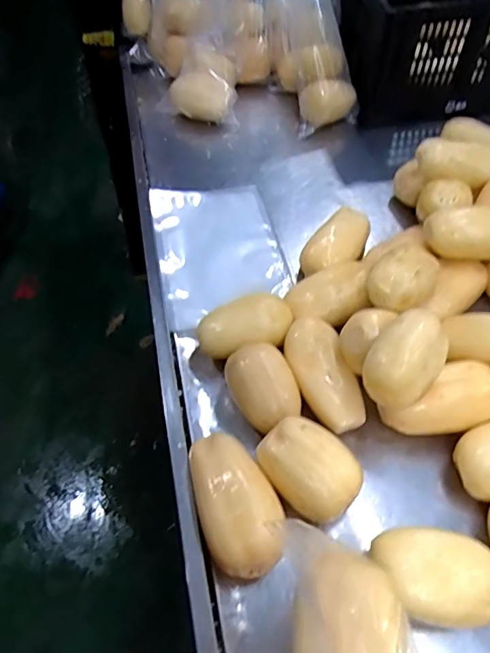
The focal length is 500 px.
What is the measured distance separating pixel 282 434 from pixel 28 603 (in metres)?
1.064

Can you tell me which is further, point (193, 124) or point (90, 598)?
point (90, 598)

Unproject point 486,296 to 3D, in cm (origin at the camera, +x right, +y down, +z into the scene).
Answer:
(36.2, -4.4, 74.8)

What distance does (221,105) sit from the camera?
100.8 cm

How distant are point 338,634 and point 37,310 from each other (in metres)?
1.606

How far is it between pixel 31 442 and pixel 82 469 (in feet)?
0.607

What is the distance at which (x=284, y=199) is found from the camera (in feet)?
2.893

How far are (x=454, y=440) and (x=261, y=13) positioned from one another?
0.902 meters

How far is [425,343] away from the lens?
543 mm

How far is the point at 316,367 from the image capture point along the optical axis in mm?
623

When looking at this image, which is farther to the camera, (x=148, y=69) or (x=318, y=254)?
(x=148, y=69)

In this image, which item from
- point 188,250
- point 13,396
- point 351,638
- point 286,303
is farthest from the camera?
point 13,396

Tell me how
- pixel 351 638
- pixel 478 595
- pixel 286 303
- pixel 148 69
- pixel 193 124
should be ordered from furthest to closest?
1. pixel 148 69
2. pixel 193 124
3. pixel 286 303
4. pixel 478 595
5. pixel 351 638

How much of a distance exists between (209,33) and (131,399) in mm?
1017

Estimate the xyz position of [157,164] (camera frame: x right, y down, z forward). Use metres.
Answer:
(-0.166, -0.308, 0.946)

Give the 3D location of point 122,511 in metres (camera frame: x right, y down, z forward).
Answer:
(-0.336, 0.508, 1.365)

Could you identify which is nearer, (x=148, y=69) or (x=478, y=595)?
(x=478, y=595)

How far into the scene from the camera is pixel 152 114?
3.369ft

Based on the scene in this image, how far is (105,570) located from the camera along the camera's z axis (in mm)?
1310

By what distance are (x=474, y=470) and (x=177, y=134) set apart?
813 millimetres

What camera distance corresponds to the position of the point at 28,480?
1382 millimetres

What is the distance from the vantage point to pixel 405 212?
0.896 m

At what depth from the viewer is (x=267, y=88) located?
108.2 centimetres
